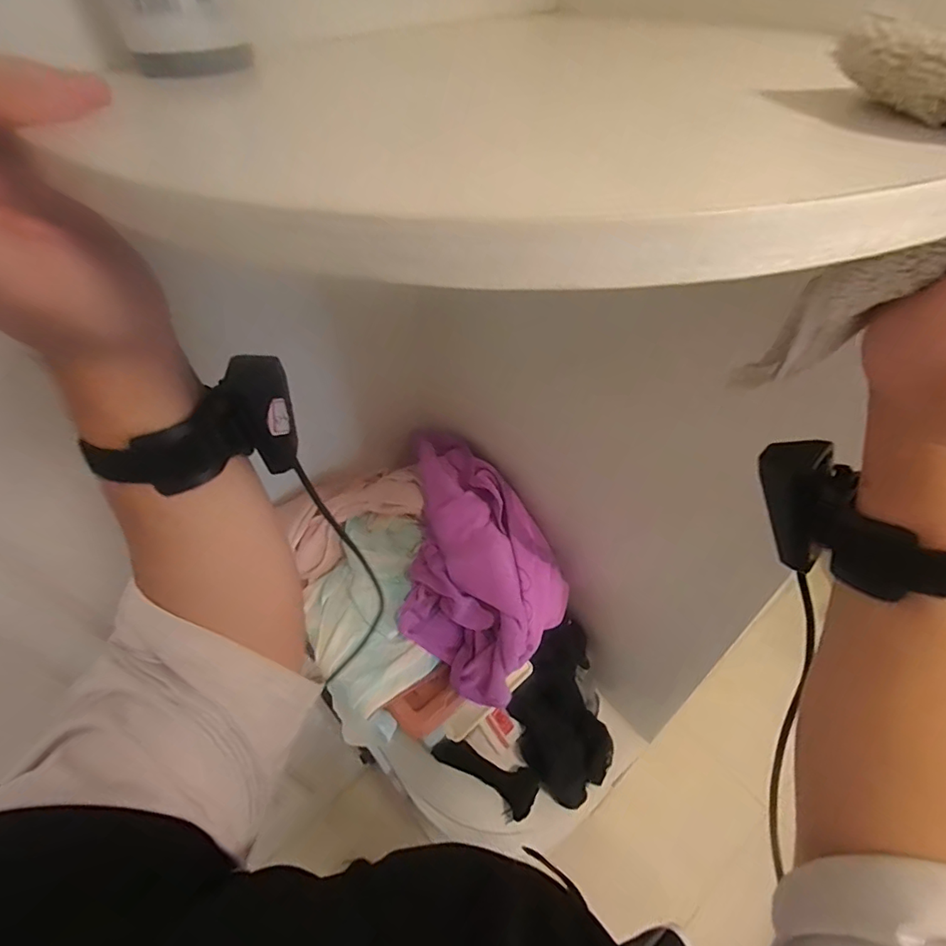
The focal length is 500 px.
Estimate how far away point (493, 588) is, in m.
0.67
